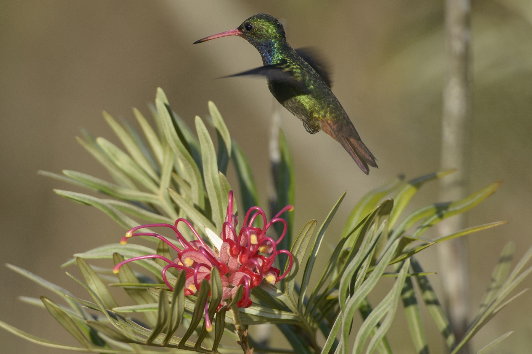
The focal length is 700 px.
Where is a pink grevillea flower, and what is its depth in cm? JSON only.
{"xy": [231, 255], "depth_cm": 25.6}
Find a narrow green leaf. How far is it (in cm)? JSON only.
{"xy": [285, 191], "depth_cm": 32.4}
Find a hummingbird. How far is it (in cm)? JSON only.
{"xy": [299, 83], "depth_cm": 29.5}
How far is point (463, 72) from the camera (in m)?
0.32
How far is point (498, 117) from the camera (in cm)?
40.4
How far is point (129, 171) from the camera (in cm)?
32.0
